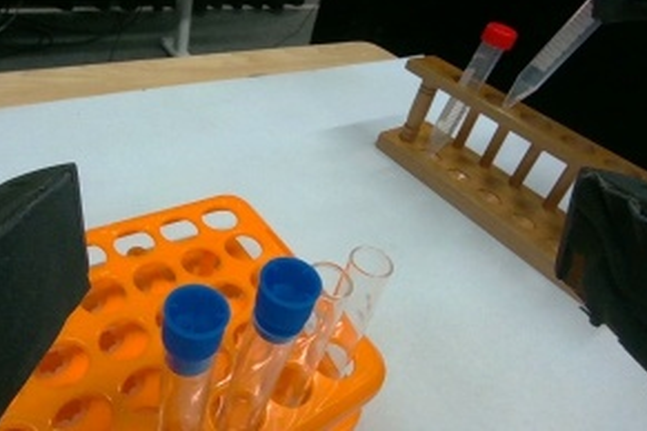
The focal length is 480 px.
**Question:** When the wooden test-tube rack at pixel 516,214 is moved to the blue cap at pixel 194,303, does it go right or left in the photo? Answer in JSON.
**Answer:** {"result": "left"}

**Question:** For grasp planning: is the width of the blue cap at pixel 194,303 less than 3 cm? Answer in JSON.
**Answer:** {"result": true}

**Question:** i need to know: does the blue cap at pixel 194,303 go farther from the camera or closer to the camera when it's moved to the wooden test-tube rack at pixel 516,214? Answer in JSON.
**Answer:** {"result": "farther"}

